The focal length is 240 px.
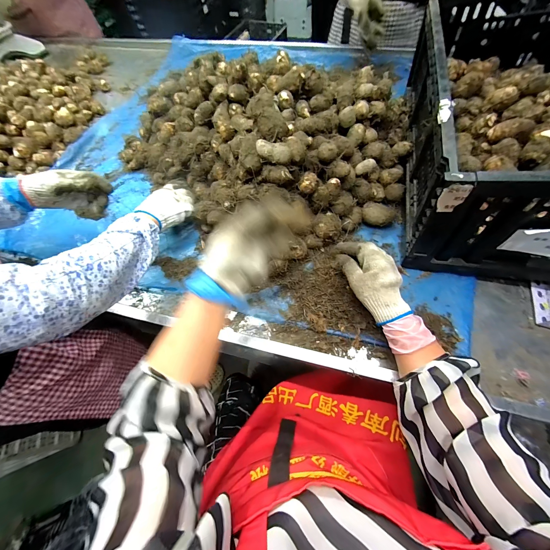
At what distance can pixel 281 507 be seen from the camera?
23.3cm

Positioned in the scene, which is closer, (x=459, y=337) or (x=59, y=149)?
(x=459, y=337)

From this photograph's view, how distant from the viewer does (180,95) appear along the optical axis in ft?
1.924

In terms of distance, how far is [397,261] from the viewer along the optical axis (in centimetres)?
49.5

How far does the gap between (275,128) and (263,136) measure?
0.031 meters

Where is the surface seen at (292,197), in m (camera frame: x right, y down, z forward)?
(0.033, -0.149, 0.456)

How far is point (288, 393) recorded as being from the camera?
0.560 metres

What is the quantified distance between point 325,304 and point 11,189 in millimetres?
628

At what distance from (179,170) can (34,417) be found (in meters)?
0.561

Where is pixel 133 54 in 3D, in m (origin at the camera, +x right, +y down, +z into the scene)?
(-0.551, -0.858, 0.927)

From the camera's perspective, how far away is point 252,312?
465 millimetres

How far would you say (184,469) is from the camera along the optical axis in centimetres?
23.8

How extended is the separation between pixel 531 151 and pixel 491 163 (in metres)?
0.049

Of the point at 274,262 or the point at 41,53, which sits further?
the point at 41,53

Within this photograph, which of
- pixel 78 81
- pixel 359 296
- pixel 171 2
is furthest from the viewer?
pixel 171 2

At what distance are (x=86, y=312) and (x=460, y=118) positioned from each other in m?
0.787

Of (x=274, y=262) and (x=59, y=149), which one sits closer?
(x=274, y=262)

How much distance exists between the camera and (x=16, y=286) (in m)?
0.265

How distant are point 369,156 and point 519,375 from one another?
0.483 metres

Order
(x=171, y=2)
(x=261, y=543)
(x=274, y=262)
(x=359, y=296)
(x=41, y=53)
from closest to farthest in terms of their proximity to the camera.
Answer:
(x=261, y=543), (x=359, y=296), (x=274, y=262), (x=41, y=53), (x=171, y=2)

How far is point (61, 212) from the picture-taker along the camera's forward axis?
2.008 feet

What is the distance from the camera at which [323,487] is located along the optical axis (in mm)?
252

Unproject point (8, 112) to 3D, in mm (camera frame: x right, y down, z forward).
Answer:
(-763, -465, 682)
